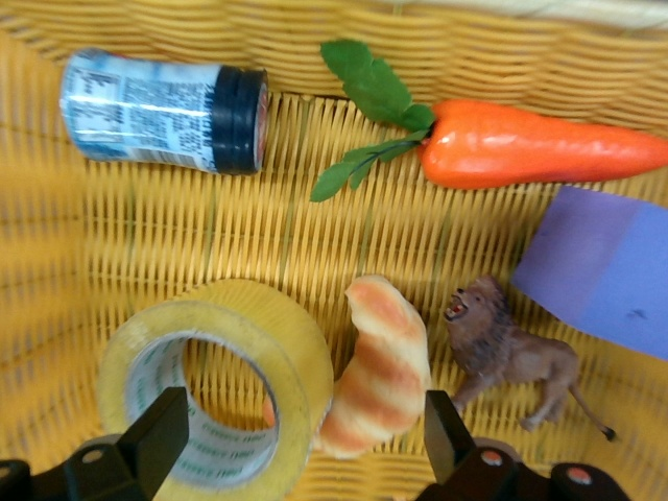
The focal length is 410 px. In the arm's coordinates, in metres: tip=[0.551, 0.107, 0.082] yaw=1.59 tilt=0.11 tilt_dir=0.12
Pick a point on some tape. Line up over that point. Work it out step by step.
Tape: pixel (244, 315)
Where the gripper would land: (313, 358)
Offset right in the image ≈ -0.030 m
Offset up in the image ≈ 0.027 m
Image right, in the arm's axes = (cos(yaw), sin(yaw)) = (cos(1.59), sin(1.59)) = (-0.019, 1.000)
Image up, in the arm's axes = (-sin(yaw), cos(yaw)) = (-1.000, -0.019)
Move = offset right · image right + offset up · image up = -0.030 · (-0.019, 1.000) + 0.027 · (-1.000, -0.019) = (-0.026, -0.031) m
Goal = tip + move = (0.551, 0.107) + (-0.026, -0.031) = (0.525, 0.076) m
Length of the move = √((-0.026)² + (-0.031)²) = 0.040 m
Lined up before the move (within 0.02 m)? 0.040 ≥ 0.02, so no
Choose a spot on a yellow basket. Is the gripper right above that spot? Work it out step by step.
Yellow basket: pixel (102, 240)
Where the gripper would land: (313, 358)
Offset right in the image ≈ -0.122 m
Offset up in the image ≈ 0.050 m
Image right, in the arm's axes = (cos(yaw), sin(yaw)) = (cos(1.59), sin(1.59)) = (-0.019, 1.000)
Image up, in the arm's axes = (-sin(yaw), cos(yaw)) = (-1.000, -0.019)
Move = offset right · image right + offset up · image up = -0.122 · (-0.019, 1.000) + 0.050 · (-1.000, -0.019) = (-0.048, -0.123) m
Goal = tip + move = (0.551, 0.107) + (-0.048, -0.123) = (0.503, -0.016) m
Length of the move = √((-0.048)² + (-0.123)²) = 0.132 m
Lined up (within 0.02 m)? 0.132 ≥ 0.02, so no
